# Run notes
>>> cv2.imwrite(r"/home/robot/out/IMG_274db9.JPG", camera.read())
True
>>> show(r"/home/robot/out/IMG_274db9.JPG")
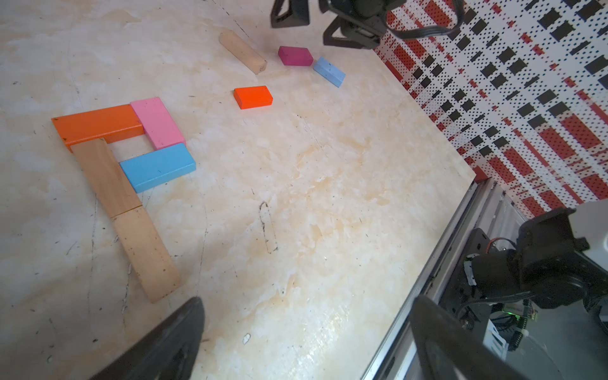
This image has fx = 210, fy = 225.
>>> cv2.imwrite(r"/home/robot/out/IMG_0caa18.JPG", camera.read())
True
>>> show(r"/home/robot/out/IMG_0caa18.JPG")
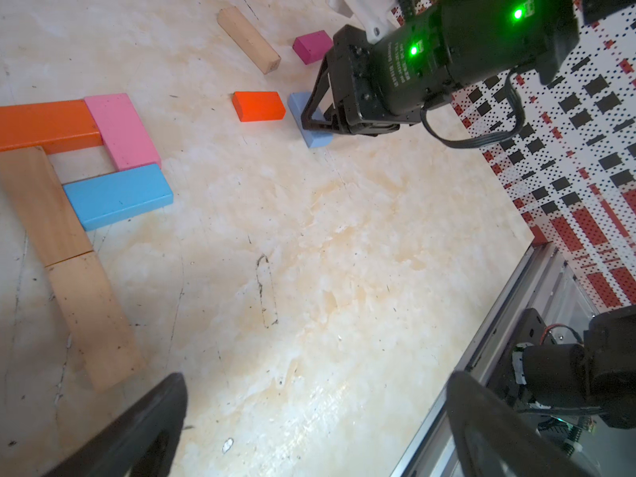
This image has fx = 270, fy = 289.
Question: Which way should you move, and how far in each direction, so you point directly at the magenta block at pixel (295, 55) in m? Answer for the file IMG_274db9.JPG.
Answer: left by 0.021 m / up by 0.113 m

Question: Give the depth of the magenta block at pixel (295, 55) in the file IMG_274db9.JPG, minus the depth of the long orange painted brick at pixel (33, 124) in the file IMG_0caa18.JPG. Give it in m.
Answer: 0.210 m

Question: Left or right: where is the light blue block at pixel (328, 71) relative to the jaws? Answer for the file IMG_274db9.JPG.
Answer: right

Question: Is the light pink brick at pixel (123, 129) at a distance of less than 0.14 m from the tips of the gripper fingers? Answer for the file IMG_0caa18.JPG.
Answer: no

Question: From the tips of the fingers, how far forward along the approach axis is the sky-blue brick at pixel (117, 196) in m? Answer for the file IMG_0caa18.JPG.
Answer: 0.114 m

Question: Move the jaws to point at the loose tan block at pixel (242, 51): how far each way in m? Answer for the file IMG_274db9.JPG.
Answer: left by 0.100 m / up by 0.116 m

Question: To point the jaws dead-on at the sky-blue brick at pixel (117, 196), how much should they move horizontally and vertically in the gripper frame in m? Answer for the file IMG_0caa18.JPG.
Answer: left by 0.137 m / up by 0.027 m

